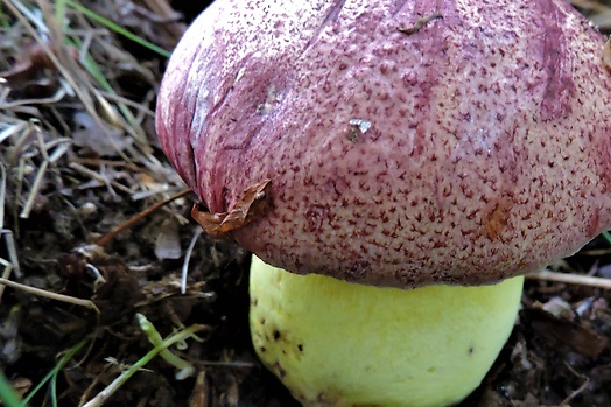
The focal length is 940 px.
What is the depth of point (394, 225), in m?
0.135
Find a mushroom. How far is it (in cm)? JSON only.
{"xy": [398, 167], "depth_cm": 13.5}
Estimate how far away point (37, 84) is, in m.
0.191
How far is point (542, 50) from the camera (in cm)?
14.4
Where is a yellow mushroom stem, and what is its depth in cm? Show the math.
Position in the image: (376, 349)
Endpoints: (257, 351), (501, 346)
Apparent span = √((501 − 257)² + (351 − 346)²) = 244 px
Physical span ≈ 4.4 cm
Distance from the camera = focal length × physical span / apparent span = 940 × 4.4 / 244 = 17.0 cm
